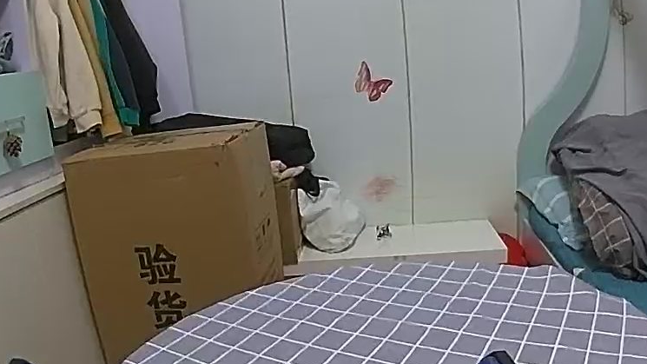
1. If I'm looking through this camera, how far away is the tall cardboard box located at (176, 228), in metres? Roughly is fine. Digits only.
1.21
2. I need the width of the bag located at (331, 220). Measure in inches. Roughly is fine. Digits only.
9
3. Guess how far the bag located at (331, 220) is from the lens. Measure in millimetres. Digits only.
1635
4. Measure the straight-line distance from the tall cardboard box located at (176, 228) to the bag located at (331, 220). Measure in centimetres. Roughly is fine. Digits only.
59
